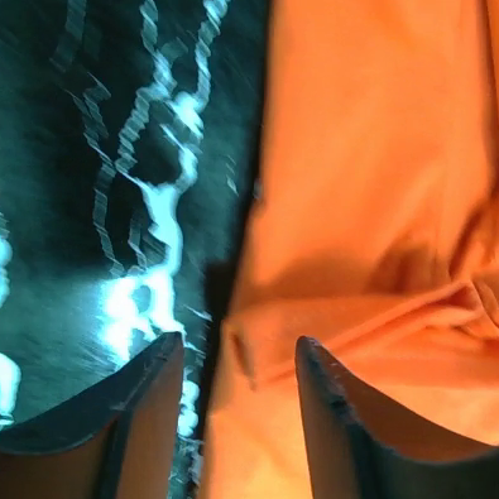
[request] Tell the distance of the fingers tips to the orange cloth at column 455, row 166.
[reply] 11.3 cm.
